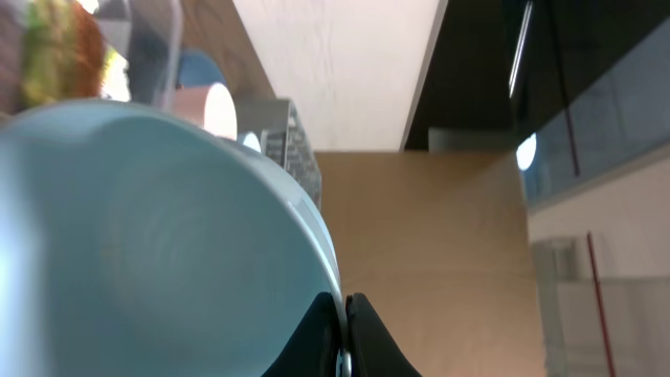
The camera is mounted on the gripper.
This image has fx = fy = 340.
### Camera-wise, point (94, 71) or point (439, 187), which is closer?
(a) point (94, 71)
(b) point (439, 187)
a

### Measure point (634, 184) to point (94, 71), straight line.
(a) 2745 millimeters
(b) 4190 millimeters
a

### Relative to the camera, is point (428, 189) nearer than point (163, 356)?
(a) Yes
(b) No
b

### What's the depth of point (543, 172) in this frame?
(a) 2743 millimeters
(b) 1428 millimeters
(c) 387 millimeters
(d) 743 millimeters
a

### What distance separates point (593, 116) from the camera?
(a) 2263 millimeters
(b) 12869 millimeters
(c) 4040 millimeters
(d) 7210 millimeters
a

